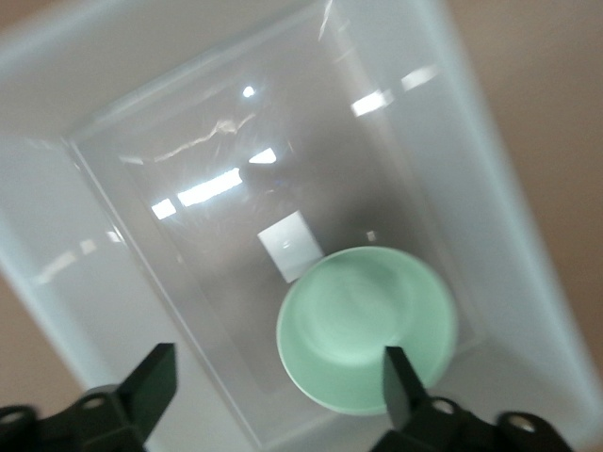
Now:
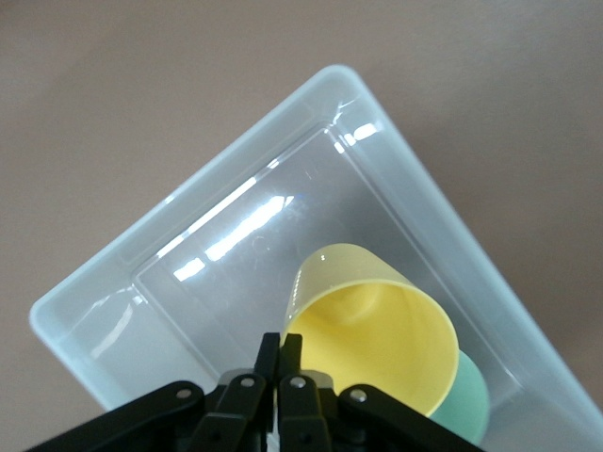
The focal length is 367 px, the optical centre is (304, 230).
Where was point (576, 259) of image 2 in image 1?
[574, 209]
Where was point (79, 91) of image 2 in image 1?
out of view
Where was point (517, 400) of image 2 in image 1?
[483, 354]
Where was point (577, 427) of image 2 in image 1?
[547, 379]
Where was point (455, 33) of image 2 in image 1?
out of view
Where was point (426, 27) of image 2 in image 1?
out of view
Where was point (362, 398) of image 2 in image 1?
on the gripper
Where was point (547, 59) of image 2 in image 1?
out of view
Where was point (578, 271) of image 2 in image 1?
[574, 223]
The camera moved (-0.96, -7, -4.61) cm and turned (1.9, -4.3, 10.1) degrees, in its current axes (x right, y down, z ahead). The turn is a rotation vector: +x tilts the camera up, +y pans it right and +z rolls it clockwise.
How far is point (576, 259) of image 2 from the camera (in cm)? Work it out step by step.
Same point in image 1: (574, 209)
Lens distortion: small
Corrected for the turn = (574, 209) rotated by (-1.9, 4.3, -10.1) degrees = (610, 168)
Shift in y = 168 - 259 = -91 px
Pixels from centre = 168 - 230 = -62 px
Depth = (focal length · move down - pixels from centre · move ahead) / shift = (367 · (-7) - (-62) · (-4.61)) / (-91) = (-2569 - 285.82) / (-91) = -2854.82 / (-91) = 31.4 cm
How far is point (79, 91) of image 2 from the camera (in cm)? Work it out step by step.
Same point in image 1: out of view, so can't triangulate
Estimated depth ≈ 29.7 cm
